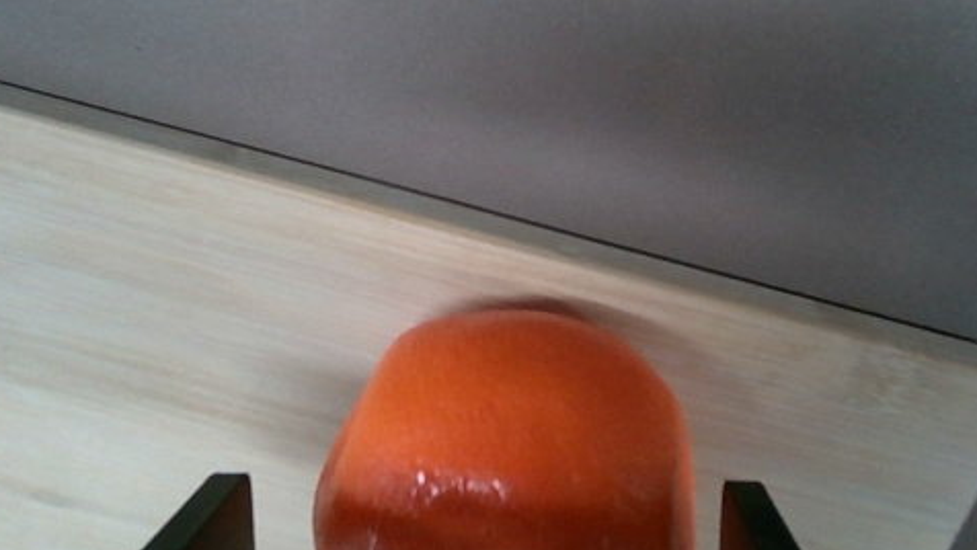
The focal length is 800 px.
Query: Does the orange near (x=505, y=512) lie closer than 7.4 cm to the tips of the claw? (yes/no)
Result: Yes
